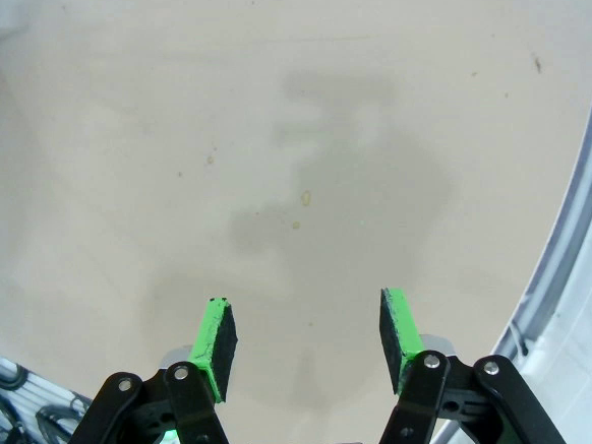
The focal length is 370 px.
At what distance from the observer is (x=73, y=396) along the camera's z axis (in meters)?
0.480

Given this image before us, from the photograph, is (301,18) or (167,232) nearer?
(301,18)

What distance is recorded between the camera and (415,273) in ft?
0.990

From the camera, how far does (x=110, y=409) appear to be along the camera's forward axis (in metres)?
0.082

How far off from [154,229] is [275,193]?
0.104m

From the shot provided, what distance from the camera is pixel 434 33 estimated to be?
0.245m

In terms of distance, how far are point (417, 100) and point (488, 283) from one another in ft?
0.590

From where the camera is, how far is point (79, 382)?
1.088 feet

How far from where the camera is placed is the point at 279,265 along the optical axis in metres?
0.297

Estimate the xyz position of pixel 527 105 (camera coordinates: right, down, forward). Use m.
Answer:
(0.197, -0.101, 0.260)

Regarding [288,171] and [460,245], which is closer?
[288,171]

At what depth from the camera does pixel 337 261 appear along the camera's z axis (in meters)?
0.297

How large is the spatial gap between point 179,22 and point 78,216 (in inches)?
7.13

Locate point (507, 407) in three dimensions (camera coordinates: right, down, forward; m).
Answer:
(0.056, 0.049, 0.077)

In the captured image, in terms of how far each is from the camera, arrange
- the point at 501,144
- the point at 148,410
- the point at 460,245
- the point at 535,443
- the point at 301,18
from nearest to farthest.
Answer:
the point at 535,443 → the point at 148,410 → the point at 301,18 → the point at 501,144 → the point at 460,245

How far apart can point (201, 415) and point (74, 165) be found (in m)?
0.267

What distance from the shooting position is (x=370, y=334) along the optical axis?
1.044ft

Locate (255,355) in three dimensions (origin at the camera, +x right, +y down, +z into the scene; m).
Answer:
(-0.037, 0.122, 0.321)

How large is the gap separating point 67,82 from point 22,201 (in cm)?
11.9

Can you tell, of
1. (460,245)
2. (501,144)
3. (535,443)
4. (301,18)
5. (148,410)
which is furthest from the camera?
(460,245)

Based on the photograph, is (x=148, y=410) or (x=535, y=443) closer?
(x=535, y=443)

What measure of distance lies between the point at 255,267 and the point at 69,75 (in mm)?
227

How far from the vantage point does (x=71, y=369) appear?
0.326 metres
